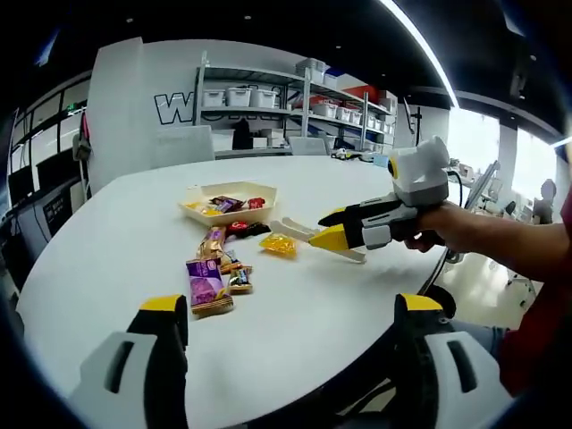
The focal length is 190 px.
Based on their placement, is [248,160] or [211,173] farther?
[248,160]

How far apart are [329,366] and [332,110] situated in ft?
11.049

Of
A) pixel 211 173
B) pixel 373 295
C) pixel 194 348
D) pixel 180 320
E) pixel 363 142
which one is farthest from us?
pixel 363 142

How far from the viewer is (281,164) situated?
1003 millimetres

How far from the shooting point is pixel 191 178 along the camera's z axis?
0.659 metres

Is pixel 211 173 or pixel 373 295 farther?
pixel 211 173

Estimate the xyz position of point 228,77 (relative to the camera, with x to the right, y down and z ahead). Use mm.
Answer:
(-860, -1924, 2032)

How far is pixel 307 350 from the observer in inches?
5.05

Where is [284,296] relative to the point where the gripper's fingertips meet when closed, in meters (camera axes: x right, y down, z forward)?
(-0.003, 0.037, 0.063)

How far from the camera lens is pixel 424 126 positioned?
12.351 feet

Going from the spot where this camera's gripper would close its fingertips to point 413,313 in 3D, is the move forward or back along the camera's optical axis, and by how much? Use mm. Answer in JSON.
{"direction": "back", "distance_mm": 53}

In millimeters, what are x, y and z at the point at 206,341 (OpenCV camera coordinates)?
(-72, 111, 125)

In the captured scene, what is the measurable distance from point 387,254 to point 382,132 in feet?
14.529

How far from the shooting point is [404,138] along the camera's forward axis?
13.787 ft

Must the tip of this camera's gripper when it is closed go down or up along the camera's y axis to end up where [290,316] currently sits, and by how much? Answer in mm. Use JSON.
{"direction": "down", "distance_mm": 48}

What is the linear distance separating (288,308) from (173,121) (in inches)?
110.87

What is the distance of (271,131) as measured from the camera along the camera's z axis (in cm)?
253.0

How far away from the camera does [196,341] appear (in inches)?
4.82

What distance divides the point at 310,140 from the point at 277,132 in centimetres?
119.2

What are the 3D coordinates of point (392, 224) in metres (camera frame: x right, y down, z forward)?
(0.113, 0.011, 0.184)

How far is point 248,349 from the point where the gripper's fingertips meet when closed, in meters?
0.071

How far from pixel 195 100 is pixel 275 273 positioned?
2772 mm

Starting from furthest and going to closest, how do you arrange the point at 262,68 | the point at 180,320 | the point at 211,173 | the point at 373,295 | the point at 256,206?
the point at 262,68
the point at 211,173
the point at 256,206
the point at 373,295
the point at 180,320

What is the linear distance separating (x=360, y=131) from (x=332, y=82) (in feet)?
4.659

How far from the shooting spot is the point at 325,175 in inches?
30.35

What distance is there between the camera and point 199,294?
157 millimetres

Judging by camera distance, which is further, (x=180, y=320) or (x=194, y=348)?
(x=194, y=348)
